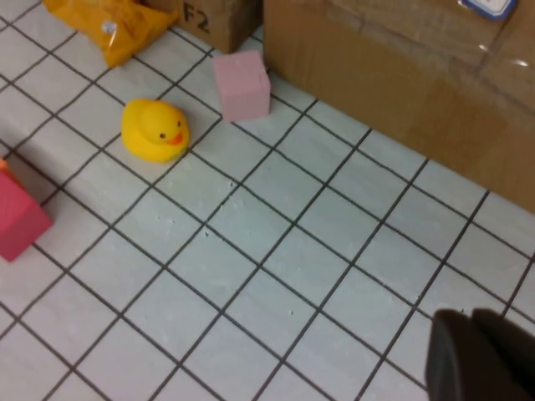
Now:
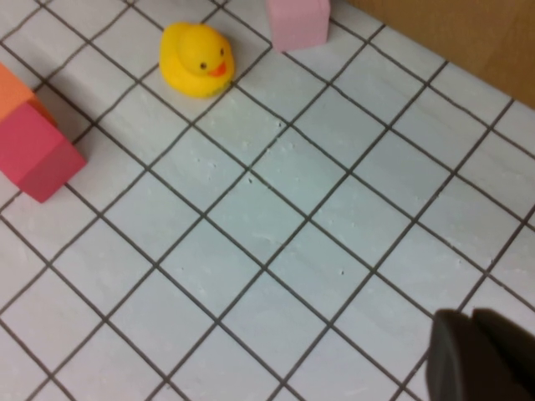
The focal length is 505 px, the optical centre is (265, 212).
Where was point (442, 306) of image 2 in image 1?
[380, 337]
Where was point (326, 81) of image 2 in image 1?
[270, 146]
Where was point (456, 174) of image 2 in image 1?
[384, 223]
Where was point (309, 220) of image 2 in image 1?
[261, 267]
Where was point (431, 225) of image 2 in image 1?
[366, 268]
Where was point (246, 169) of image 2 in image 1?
[202, 224]
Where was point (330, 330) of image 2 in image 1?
[283, 366]
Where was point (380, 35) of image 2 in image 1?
[314, 108]
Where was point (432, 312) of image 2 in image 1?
[371, 343]
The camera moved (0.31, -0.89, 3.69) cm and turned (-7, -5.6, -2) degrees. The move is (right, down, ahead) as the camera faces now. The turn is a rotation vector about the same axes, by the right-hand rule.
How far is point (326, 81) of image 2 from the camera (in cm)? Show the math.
In image 1: (270, 146)
Lens distortion: small
Corrected for the turn = (270, 146) rotated by (7, 5.6, 2) degrees = (324, 82)
Disparity in x = 324 − 326 = -2 px, too small to triangulate
Estimated depth ≈ 33.0 cm
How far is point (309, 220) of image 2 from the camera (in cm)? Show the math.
In image 1: (261, 267)
Lens distortion: small
Corrected for the turn = (261, 267) rotated by (7, 5.6, 2) degrees = (310, 206)
Disparity in y = 206 − 220 = -14 px
Pixels from centre = 206 − 212 = -6 px
Depth = (focal length × move down − pixels from centre × move ahead) / disparity = (505 × (-0.89) − (-6) × 3.69) / (-14) = (-449.45 − (-22.14)) / (-14) = -427.31 / (-14) = 30.5 cm
